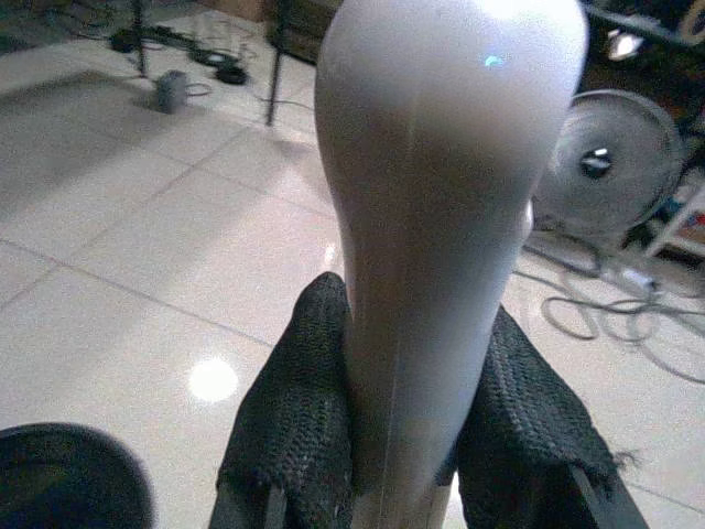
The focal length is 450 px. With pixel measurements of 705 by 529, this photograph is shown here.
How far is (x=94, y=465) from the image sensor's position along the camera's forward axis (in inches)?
18.93

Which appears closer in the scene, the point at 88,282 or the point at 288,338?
the point at 288,338

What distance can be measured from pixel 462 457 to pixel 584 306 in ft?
4.22

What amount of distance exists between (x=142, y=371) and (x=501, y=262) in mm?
828

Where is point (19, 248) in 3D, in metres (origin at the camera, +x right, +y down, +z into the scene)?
(-0.673, -0.033, 0.888)

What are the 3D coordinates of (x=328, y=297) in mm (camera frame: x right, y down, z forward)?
(-5, 5, 74)

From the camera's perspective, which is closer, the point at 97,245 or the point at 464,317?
the point at 464,317

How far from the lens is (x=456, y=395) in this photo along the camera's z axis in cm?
6.1

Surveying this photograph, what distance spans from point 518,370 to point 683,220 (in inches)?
66.20

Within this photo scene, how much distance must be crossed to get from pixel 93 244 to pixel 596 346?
117.9cm

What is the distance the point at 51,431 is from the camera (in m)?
0.46

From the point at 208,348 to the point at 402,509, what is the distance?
81.5 cm

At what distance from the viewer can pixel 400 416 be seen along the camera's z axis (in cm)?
6.1

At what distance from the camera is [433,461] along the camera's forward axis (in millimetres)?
67

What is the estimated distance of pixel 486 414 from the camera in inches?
2.41

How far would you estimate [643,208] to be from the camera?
4.059 ft

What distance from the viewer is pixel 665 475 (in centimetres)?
85.7

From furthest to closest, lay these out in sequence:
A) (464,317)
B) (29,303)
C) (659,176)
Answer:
(659,176), (29,303), (464,317)

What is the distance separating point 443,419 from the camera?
6.2cm

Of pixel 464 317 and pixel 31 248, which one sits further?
pixel 31 248

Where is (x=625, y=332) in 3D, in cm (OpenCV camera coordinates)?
(70.2, 17.6, 116.3)

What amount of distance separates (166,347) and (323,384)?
0.83 meters

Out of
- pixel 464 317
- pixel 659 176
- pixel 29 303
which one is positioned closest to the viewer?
pixel 464 317
